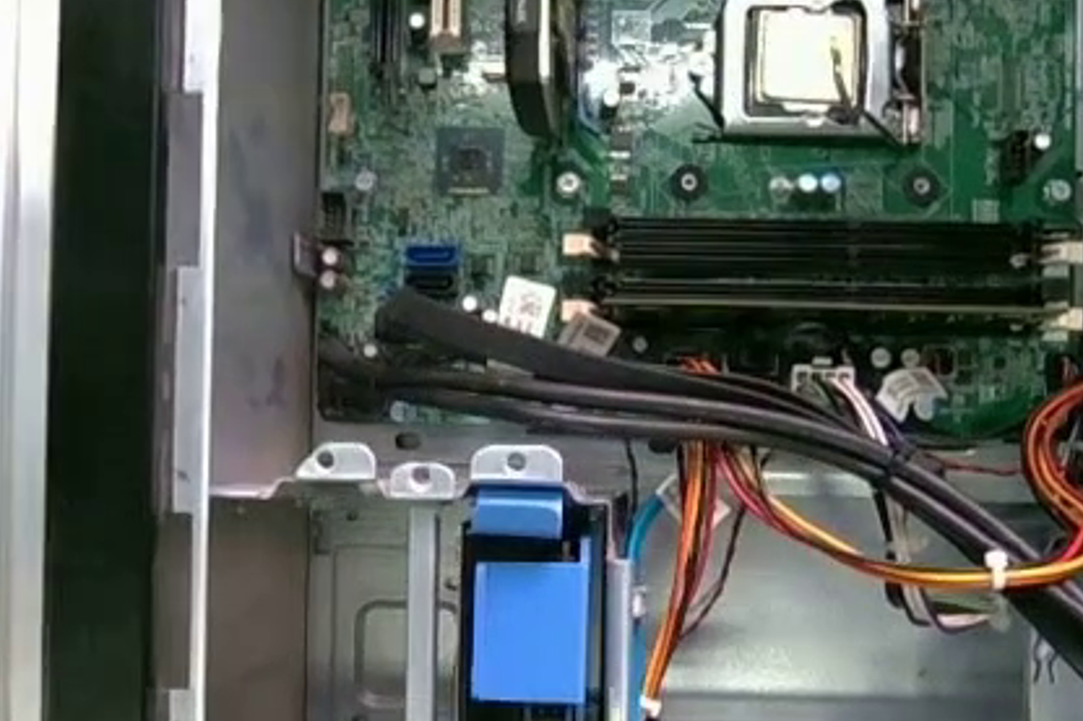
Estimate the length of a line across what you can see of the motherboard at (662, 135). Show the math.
True size ~ 24.4 cm
Endpoints: (324, 135), (1073, 135)
Size in the image = 1073 - 324 = 749 px
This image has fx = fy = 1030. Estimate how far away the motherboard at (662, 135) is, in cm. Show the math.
Depth = focal length * true size / size in the image = 1030 * 24.4 / 749 = 33.6 cm
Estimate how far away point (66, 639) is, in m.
0.178
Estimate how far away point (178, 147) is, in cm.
18.4
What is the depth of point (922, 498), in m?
0.266
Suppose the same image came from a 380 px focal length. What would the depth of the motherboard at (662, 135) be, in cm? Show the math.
Depth = focal length * true size / size in the image = 380 * 24.4 / 749 = 12.4 cm
